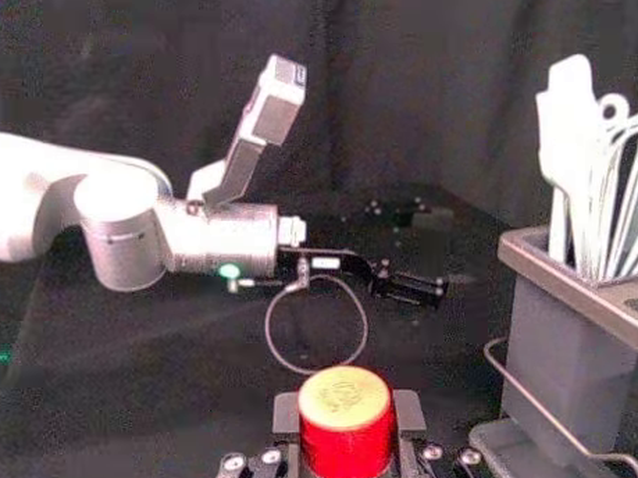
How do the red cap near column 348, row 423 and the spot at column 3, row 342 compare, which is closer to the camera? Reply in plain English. The red cap near column 348, row 423, it seems.
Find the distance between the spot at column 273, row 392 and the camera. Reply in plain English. The spot at column 273, row 392 sits about 44.3 centimeters away.
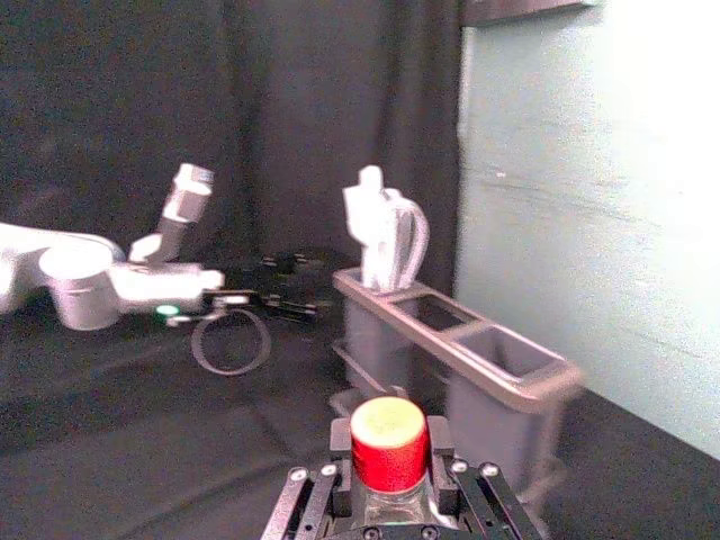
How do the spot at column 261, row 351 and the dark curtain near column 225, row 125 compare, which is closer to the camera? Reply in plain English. The spot at column 261, row 351, it seems.
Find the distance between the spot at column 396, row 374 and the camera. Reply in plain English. The spot at column 396, row 374 sits about 42.8 centimeters away.
